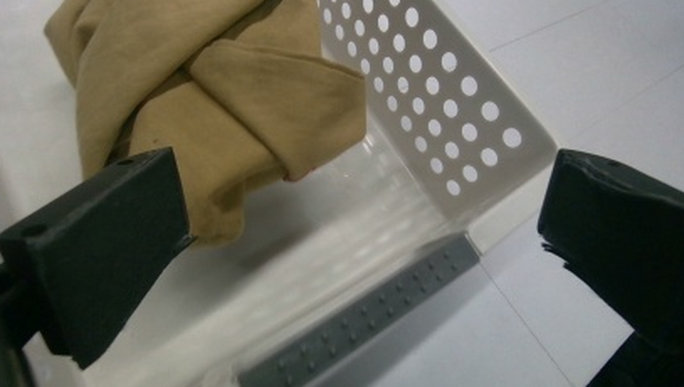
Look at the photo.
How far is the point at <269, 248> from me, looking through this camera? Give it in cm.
18.4cm

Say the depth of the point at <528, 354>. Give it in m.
0.192m

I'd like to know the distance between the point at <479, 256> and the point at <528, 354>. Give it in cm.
11.5cm

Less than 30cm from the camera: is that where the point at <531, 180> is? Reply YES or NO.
YES

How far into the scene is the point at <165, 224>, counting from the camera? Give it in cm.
7.8cm

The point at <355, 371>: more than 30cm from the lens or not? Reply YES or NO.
NO

